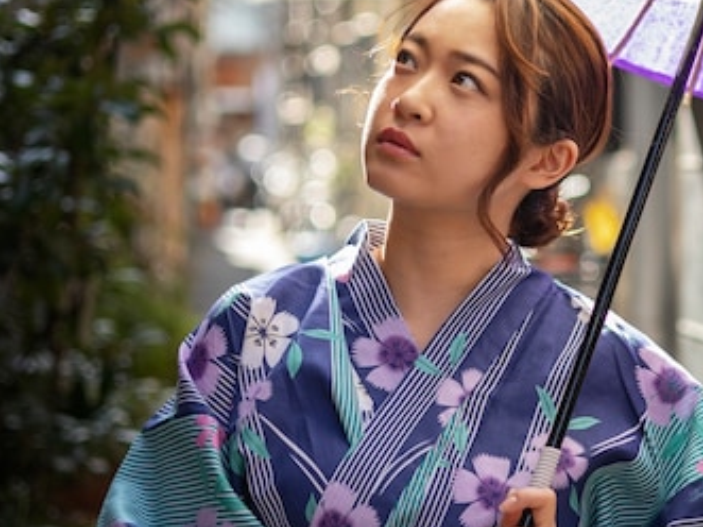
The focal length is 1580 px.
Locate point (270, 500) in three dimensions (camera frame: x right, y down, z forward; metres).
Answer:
(-0.11, 0.31, 2.08)

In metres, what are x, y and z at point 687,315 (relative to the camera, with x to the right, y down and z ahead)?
(1.03, 0.16, 4.76)

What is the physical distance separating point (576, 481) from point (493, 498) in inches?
5.0

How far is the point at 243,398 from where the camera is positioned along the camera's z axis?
2129 mm

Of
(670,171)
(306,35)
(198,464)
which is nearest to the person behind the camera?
(198,464)

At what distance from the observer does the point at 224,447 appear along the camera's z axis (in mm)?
2124

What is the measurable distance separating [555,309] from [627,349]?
4.7 inches

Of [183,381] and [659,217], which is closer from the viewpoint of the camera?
[183,381]

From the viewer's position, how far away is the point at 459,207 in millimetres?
2189

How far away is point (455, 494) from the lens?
2054 mm

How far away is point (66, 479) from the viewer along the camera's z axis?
583 cm

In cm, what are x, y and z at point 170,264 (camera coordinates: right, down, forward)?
(-180, 1, 1601)

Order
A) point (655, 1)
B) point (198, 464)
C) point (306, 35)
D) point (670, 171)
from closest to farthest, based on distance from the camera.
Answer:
point (198, 464) < point (655, 1) < point (670, 171) < point (306, 35)

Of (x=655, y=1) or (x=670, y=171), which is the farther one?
(x=670, y=171)

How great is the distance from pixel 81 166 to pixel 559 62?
134 inches

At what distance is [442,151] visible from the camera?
6.94ft

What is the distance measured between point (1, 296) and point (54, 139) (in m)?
0.84

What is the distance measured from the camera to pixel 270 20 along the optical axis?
3888cm

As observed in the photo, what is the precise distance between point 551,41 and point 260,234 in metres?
37.8

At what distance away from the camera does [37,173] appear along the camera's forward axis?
532cm

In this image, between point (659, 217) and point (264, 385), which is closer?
point (264, 385)

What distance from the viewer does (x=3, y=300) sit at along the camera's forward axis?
5.76 metres

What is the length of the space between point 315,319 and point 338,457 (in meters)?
0.21
